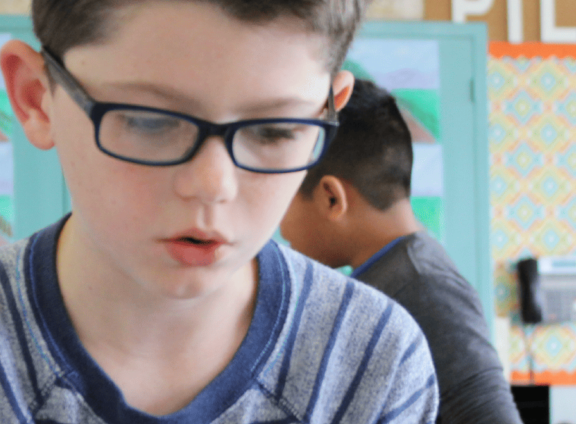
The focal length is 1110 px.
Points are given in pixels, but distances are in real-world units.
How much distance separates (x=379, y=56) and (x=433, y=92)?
24cm

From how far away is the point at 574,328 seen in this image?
15.5ft

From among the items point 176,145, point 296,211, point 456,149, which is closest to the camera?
point 176,145

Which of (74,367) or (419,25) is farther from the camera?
(419,25)

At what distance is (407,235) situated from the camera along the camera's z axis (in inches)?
69.8

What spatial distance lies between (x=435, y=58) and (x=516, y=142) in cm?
86

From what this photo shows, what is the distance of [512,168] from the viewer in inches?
188

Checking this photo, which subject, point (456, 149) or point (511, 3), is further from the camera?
point (511, 3)

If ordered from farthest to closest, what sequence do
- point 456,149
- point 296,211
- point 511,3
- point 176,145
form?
point 511,3 → point 456,149 → point 296,211 → point 176,145

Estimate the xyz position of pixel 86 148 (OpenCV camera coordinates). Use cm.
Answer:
(-13, -4, 72)

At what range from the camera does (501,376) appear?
148cm

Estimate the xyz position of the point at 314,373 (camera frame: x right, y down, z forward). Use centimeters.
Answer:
(2, 12, 83)

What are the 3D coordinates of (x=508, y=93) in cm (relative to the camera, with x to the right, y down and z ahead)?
(94, -50, 478)

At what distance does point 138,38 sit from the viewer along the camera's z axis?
685 millimetres

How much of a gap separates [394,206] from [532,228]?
9.96 ft

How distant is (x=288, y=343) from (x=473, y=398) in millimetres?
659

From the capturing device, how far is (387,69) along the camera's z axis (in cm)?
401

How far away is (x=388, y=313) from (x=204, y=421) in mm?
173

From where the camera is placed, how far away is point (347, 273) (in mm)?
2021

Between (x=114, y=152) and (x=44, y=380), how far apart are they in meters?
0.19

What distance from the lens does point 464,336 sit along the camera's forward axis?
153 cm

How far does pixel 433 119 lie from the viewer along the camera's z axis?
403cm

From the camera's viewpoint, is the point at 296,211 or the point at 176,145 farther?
the point at 296,211
